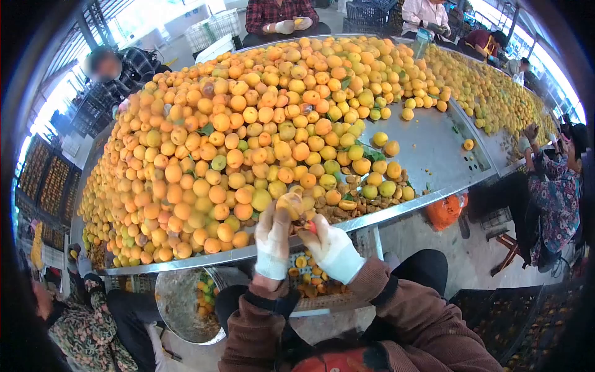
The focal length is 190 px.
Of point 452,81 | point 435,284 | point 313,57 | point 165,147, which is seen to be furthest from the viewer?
point 452,81

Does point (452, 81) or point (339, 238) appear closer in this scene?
point (339, 238)

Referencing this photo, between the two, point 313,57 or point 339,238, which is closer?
point 339,238

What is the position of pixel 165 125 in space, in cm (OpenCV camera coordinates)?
(-36.4, -18.9, 37.5)

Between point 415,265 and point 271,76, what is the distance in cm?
62.8

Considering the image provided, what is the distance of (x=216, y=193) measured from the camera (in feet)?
1.42

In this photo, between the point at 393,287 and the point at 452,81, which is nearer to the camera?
the point at 393,287

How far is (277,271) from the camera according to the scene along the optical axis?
0.30 m

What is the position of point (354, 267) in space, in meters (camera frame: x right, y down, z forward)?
(0.084, 0.115, 0.298)

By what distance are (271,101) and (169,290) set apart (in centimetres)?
75.3

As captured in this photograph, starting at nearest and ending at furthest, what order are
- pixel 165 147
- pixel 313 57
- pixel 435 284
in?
pixel 435 284
pixel 165 147
pixel 313 57

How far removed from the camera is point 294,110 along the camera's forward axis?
1.552ft

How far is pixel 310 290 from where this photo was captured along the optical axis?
0.73 metres

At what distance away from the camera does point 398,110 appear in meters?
0.61

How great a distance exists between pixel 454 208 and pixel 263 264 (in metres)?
0.83

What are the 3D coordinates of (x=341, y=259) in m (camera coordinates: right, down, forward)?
(0.060, 0.100, 0.299)

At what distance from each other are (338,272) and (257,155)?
317 millimetres

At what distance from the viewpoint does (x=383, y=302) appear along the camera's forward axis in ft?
0.92

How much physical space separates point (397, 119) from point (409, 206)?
1.182ft

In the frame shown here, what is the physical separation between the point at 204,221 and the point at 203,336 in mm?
436

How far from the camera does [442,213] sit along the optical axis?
73.2 cm

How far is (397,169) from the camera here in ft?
1.54

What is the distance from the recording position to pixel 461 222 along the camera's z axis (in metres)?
0.79
